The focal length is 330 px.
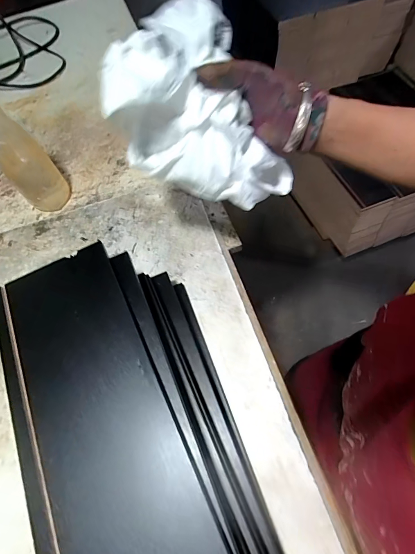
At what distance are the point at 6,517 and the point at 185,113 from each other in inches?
19.22

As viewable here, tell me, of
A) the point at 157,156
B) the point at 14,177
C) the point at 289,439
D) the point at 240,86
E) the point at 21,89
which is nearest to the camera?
the point at 240,86

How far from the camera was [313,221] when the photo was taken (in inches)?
57.96

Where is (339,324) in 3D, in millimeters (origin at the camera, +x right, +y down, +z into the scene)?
(557, 197, 1386)

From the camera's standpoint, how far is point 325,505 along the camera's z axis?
1.180 feet

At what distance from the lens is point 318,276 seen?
4.827ft

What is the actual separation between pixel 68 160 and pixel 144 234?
0.949 feet

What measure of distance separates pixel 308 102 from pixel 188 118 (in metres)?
0.117

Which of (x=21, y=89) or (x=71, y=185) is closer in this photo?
(x=71, y=185)

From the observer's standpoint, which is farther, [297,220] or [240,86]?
[297,220]

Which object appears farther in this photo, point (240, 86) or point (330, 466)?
point (330, 466)

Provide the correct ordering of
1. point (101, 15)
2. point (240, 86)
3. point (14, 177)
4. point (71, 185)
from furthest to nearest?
point (101, 15) > point (71, 185) > point (14, 177) > point (240, 86)

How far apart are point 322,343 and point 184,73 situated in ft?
4.070

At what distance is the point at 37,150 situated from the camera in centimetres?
53.5

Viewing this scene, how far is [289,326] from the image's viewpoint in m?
1.389

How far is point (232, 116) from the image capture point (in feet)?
1.066

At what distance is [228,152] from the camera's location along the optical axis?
0.333m

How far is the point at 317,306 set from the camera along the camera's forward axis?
142.4cm

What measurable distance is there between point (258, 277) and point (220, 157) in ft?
3.799

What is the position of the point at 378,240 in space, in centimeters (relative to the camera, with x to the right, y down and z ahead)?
(66.5, -14.4, 126.7)

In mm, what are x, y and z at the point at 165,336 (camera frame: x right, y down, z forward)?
(-48, 69, 381)

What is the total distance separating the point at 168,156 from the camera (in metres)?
0.339

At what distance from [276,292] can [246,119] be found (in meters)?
1.163
